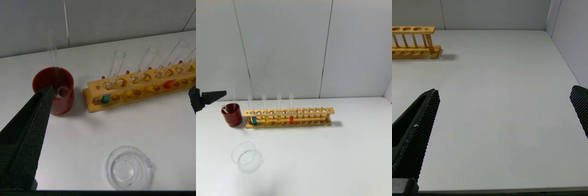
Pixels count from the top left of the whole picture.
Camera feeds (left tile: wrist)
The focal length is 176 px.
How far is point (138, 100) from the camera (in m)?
0.461
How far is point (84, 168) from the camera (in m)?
0.373
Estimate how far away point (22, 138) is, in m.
0.078
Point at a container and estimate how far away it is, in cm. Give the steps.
Pixel: (128, 170)
Edges: (105, 167), (152, 168)
Span in the image = sqrt((152 - 105)**2 + (168 - 167)**2) = 47 px
Real span ~ 10.4 cm
Distance = focal length * real span / span in the image = 176 * 10.4 / 47 = 38.9 cm
